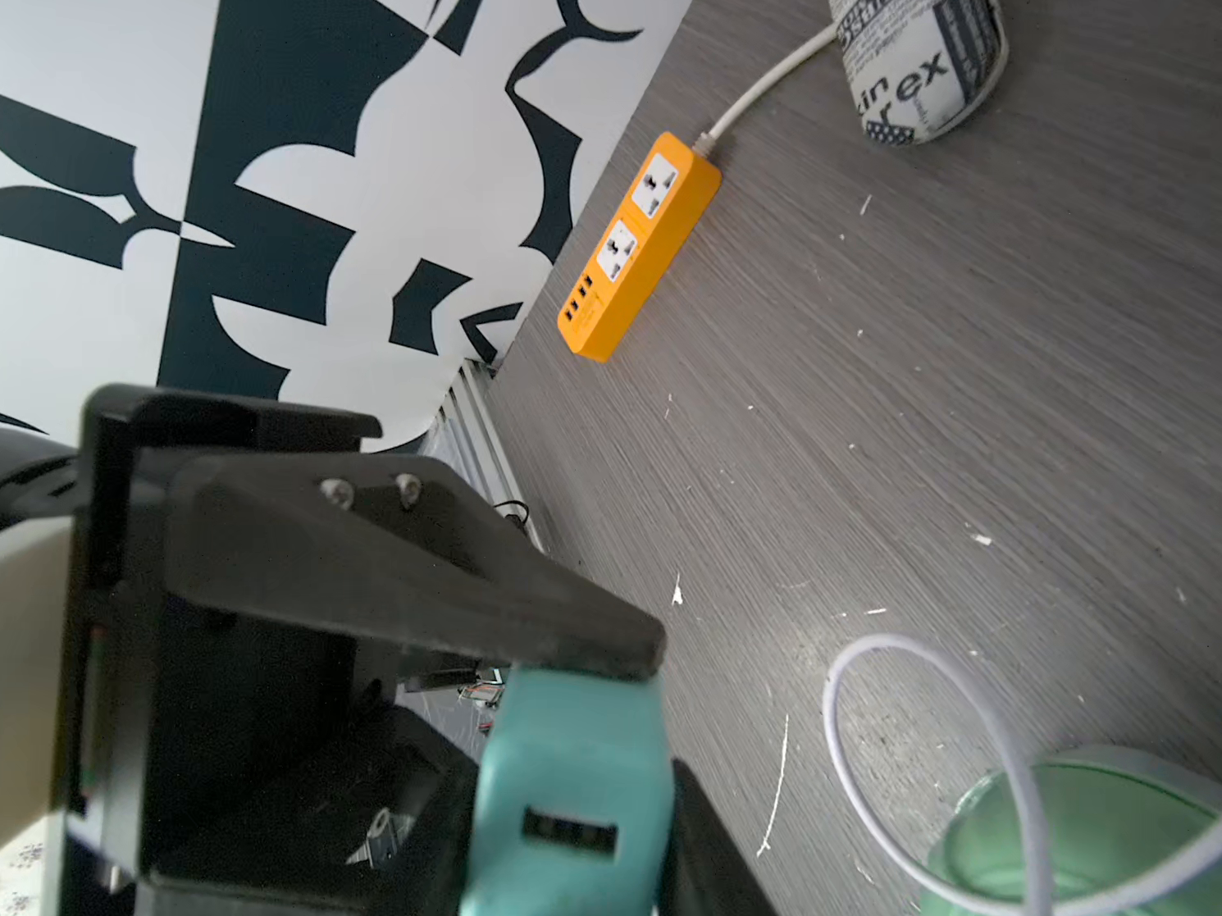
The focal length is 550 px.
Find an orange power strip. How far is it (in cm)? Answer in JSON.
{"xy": [669, 197], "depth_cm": 38.3}
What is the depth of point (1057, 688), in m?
0.224
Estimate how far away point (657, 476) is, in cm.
41.2
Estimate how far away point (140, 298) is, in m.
0.481
